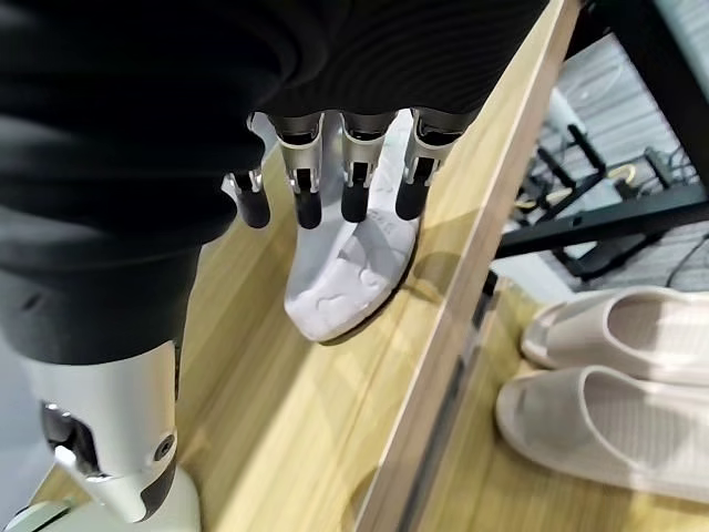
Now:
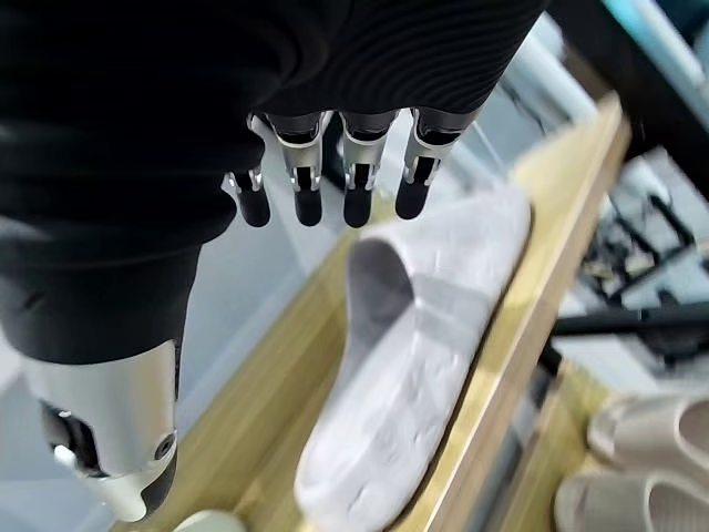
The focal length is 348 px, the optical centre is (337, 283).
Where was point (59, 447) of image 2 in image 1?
on the gripper
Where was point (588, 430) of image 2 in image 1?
[522, 340]
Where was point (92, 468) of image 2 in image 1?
on the gripper
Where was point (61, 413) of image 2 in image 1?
on the gripper
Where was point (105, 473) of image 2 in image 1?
on the gripper
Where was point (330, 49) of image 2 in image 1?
on the gripper
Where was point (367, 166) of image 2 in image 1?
on the gripper
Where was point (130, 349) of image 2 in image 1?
on the gripper
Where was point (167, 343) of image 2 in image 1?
on the gripper
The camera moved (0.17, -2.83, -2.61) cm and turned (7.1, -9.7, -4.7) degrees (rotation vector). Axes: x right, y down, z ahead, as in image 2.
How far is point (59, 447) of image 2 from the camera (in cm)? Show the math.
Same point in image 1: it moves with the camera, so can't triangulate
Depth by eye ≈ 6.6 cm
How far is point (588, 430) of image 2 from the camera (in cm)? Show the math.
Same point in image 1: (522, 340)
Lens distortion: small
With the camera's turn undone = (522, 340) rotated by (-7.1, 9.7, 4.7) degrees = (606, 415)
Disparity in x = 606 - 588 = 18 px
Pixels from centre = 606 - 337 = 269 px
Depth = (focal length · move right - pixels from centre · move ahead) / disparity = (348 · 0.17 - 269 · (-2.61)) / 18 = (59.16 - (-702.09)) / 18 = 761.25 / 18 = 42.3 cm
